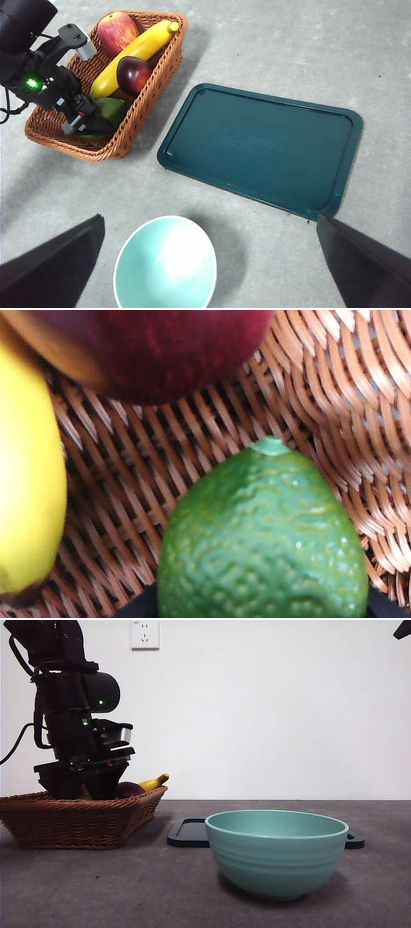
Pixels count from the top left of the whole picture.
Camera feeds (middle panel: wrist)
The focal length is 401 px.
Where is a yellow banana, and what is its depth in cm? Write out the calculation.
Pixel: (9, 467)
Edges: (18, 354), (18, 592)
Size in pixels = 592 - 354 = 238 px
True size ≈ 6.0 cm
Distance from the camera = focal length × true size / size in pixels = 401 × 6.0 / 238 = 10.1 cm
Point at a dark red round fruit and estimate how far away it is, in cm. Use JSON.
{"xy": [139, 325], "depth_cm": 7.7}
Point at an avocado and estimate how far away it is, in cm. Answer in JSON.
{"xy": [262, 573], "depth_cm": 7.7}
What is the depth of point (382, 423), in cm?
11.0
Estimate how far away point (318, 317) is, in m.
0.110
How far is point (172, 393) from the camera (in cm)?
9.5
